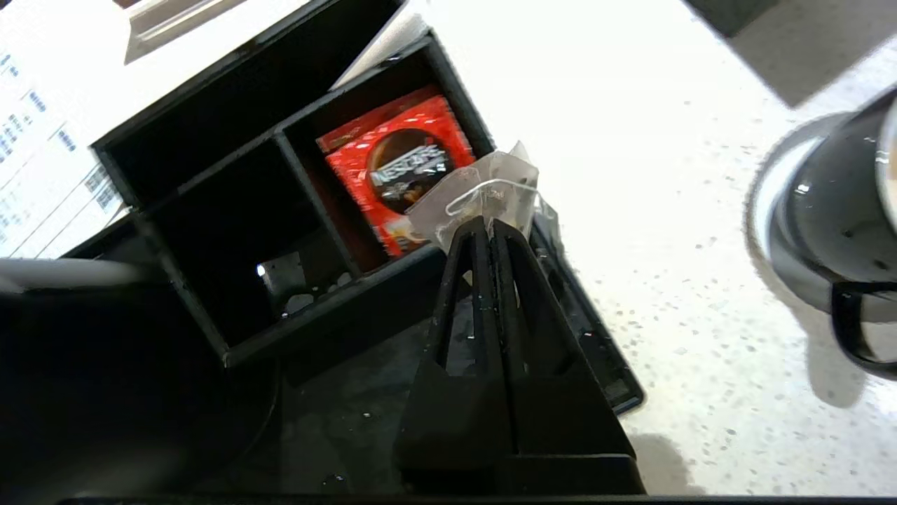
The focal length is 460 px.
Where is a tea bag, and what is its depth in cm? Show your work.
Position in the image: (483, 196)
Edge pixels: (422, 238), (537, 181)
Apparent span = sqrt((537 - 422)**2 + (238 - 181)**2) = 128 px
Physical span ~ 4.3 cm
Depth = focal length * physical span / apparent span = 460 * 4.3 / 128 = 15.5 cm
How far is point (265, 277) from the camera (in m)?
0.28
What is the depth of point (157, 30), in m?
0.32
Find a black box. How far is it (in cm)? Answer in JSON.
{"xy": [211, 210], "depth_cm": 23.1}
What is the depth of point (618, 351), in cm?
24.1
